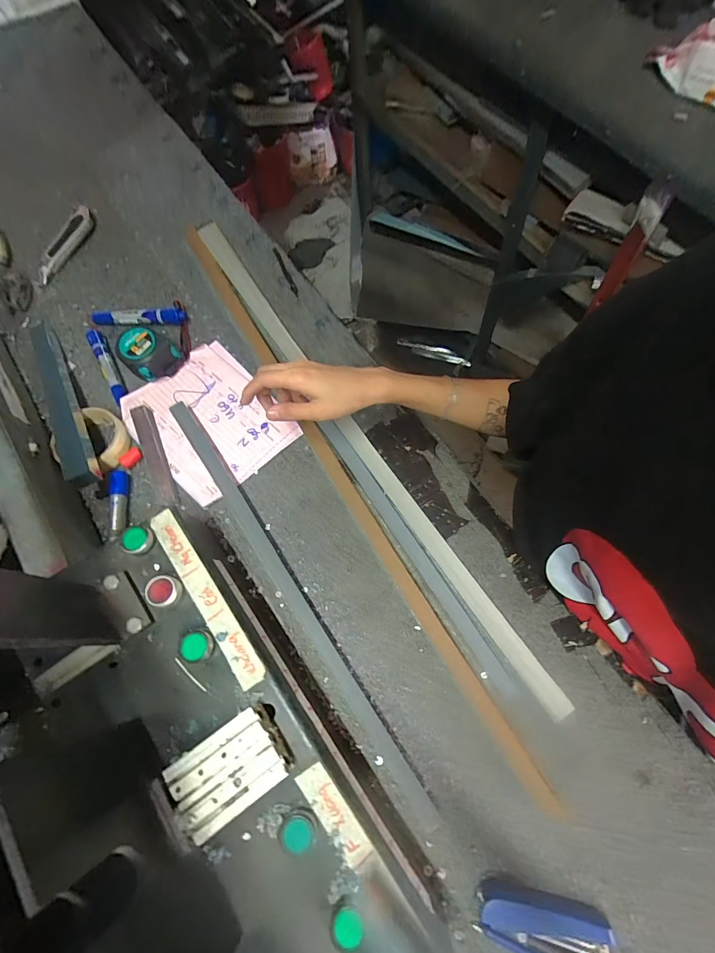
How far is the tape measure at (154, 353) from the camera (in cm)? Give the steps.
Opposite edges: (121, 331), (172, 375)
Physical span parallel to the image plane ~ 9.0 cm
Span in pixels = sqrt((172 - 121)**2 + (375 - 331)**2) = 67 px
Focal length ~ 370 px
Distance from the camera = focal length * physical span / span in pixels = 370 * 9.0 / 67 = 49.7 cm
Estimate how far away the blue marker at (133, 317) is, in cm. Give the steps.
Opposite edges: (90, 317), (187, 315)
Physical span parallel to the image plane ~ 13.9 cm
Span in pixels = sqrt((187 - 90)**2 + (317 - 315)**2) = 97 px
Distance from the camera = focal length * physical span / span in pixels = 370 * 13.9 / 97 = 53.0 cm
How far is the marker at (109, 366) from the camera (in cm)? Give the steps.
Opposite edges: (88, 328), (121, 404)
Physical span parallel to the image plane ~ 11.4 cm
Span in pixels = sqrt((121 - 88)**2 + (404 - 328)**2) = 83 px
Distance from the camera = focal length * physical span / span in pixels = 370 * 11.4 / 83 = 50.8 cm
